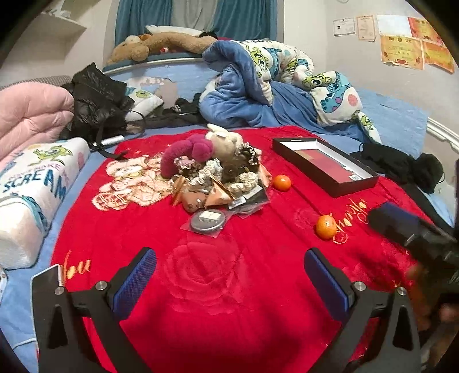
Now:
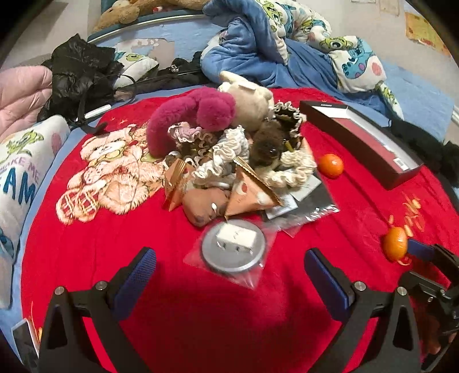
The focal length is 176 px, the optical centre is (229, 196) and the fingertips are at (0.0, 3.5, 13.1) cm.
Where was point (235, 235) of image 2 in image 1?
[209, 215]
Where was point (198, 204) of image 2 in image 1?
[190, 199]
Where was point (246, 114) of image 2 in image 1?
[220, 152]
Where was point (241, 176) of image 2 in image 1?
[213, 184]
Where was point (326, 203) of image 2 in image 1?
[263, 200]
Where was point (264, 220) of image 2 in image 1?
[227, 209]
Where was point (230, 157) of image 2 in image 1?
[207, 174]
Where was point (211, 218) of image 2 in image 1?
[197, 207]
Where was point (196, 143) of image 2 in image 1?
[191, 169]
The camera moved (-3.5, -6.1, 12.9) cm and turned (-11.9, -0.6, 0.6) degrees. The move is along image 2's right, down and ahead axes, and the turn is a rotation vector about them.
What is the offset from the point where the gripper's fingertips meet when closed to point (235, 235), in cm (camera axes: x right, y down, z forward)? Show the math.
Match in image 1: (209, 215)
Lens distortion: small
Without the rotation = (209, 215) rotated by (11.9, 0.6, -0.6) degrees = (211, 179)
Parallax in y = 179 − 235 = -56 px
Pixels from centre = 179 − 196 = -17 px
Depth = (focal length × move down − pixels from centre × move ahead) ÷ parallax = (176 × (-6.1) − (-17) × 12.9) ÷ (-56) = (-1073.6 − (-219.3)) ÷ (-56) = -854.3 ÷ (-56) = 15.3 cm
Right of the camera = (x − centre x) × depth ÷ focal length = (235 − 229) × 15.3 ÷ 176 = 0.5 cm
Down from the camera = (y − centre y) × depth ÷ focal length = (235 − 196) × 15.3 ÷ 176 = 3.4 cm
From the fingertips = (right, down, depth) − fingertips = (0.5, 3.4, 15.3) − (0.0, 3.5, 13.1) = (0.5, -0.1, 2.2) cm
Between the fingers? no
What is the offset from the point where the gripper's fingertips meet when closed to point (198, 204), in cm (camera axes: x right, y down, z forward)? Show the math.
Match in image 1: (190, 199)
Lens distortion: small
Without the rotation = (190, 199) rotated by (11.9, 0.6, -0.6) degrees = (191, 162)
Parallax in y = 162 − 204 = -42 px
Pixels from centre = 162 − 196 = -34 px
Depth = (focal length × move down − pixels from centre × move ahead) ÷ parallax = (176 × (-6.1) − (-34) × 12.9) ÷ (-42) = (-1073.6 − (-438.6)) ÷ (-42) = -635 ÷ (-42) = 15.1 cm
Right of the camera = (x − centre x) × depth ÷ focal length = (198 − 229) × 15.1 ÷ 176 = -2.7 cm
Down from the camera = (y − centre y) × depth ÷ focal length = (204 − 196) × 15.1 ÷ 176 = 0.7 cm
From the fingertips = (right, down, depth) − fingertips = (-2.7, 0.7, 15.1) − (0.0, 3.5, 13.1) = (-2.7, -2.8, 2.0) cm
Between the fingers? no
